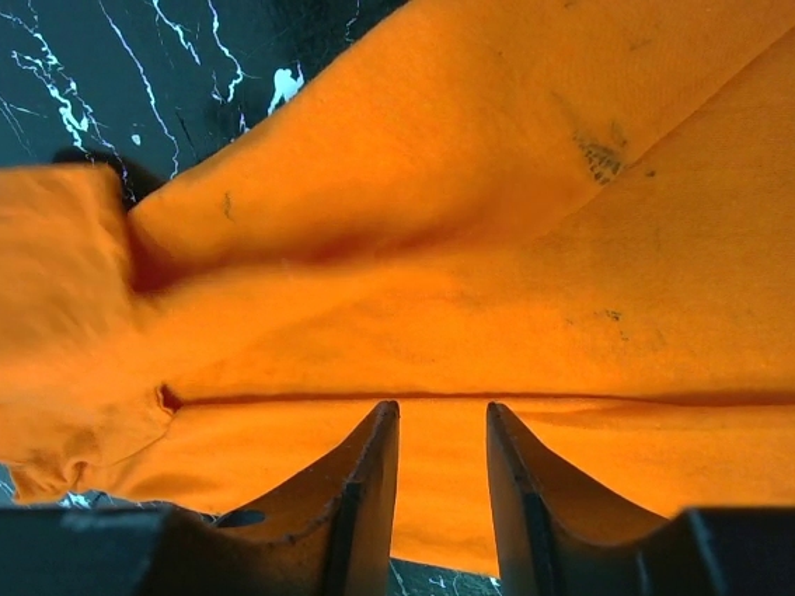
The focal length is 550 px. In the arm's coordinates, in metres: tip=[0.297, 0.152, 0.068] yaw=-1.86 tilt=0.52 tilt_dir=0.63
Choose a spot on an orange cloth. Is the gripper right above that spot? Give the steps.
Orange cloth: at (428, 239)
Going straight down, the gripper lands at: (508, 319)
Offset right in the image ≈ -0.030 m
Offset up in the image ≈ 0.027 m
Image right, in the arm's axes = (cos(yaw), sin(yaw)) = (cos(-1.86), sin(-1.86)) = (-0.285, -0.958)
Image up, in the arm's axes = (-sin(yaw), cos(yaw)) = (0.958, -0.285)
Move = offset right × image right + offset up × image up = -0.030 × (-0.285, -0.958) + 0.027 × (0.958, -0.285) = (0.034, 0.021) m
Target = tip + move = (0.297, 0.152) + (0.034, 0.021) = (0.331, 0.173) m
Distance to move = √(0.034² + 0.021²) = 0.040 m
Lined up (within 0.02 m)? 0.040 ≥ 0.02, so no
